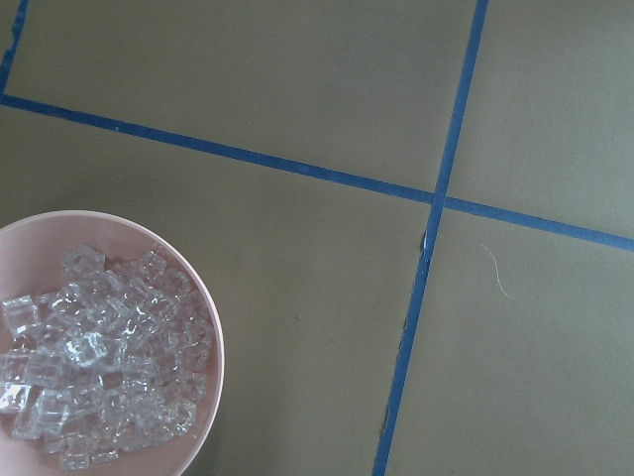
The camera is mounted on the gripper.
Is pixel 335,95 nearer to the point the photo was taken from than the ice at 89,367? nope
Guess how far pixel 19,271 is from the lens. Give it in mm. roughly 343 mm
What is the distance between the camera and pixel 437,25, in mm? roughly 413 mm
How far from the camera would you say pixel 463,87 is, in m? roughly 0.409 m
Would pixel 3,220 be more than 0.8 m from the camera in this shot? nope
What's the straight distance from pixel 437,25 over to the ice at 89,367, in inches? roughly 15.9 in
